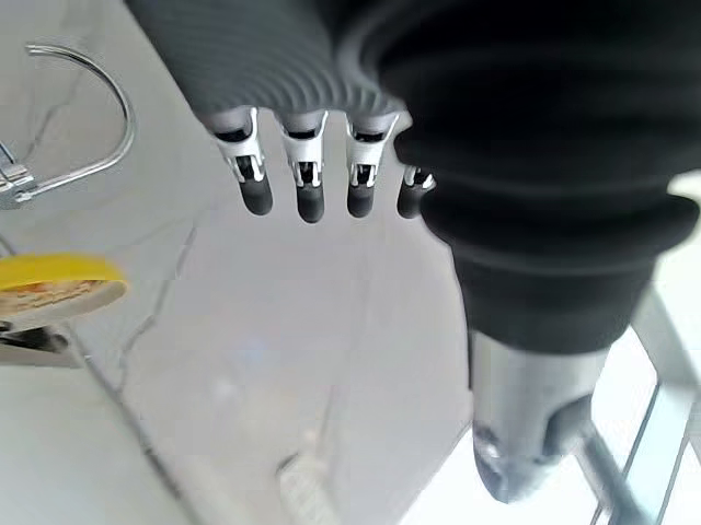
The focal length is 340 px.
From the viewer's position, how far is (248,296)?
2.558ft

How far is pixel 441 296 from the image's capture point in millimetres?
1046

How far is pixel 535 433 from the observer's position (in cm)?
7.7

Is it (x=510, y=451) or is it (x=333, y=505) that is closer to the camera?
(x=510, y=451)

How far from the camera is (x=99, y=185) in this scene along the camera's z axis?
2.265 feet

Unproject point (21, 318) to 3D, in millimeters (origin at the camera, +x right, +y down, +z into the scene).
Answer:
(-381, 43, 389)

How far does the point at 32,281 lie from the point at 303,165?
1.034ft

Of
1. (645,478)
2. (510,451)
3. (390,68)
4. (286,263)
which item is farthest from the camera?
(645,478)

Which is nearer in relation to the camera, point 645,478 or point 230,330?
point 230,330

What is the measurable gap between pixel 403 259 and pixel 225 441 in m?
0.645

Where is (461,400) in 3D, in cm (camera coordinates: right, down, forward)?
(31.3, 35.1, 99.8)

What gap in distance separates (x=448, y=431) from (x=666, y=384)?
1.203 meters

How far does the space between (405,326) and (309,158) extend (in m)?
0.848

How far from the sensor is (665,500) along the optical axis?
1204mm

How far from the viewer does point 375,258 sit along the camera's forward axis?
3.157 ft

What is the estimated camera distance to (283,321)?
31.66 inches

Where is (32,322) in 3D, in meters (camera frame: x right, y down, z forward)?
(-0.390, 0.049, 0.412)

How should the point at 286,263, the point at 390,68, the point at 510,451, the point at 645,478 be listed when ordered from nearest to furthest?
1. the point at 390,68
2. the point at 510,451
3. the point at 286,263
4. the point at 645,478

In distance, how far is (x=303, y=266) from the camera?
2.815ft

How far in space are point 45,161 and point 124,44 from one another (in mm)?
342

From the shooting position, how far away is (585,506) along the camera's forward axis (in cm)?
112.7

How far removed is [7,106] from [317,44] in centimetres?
93.5

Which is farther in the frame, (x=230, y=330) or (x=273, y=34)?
(x=230, y=330)
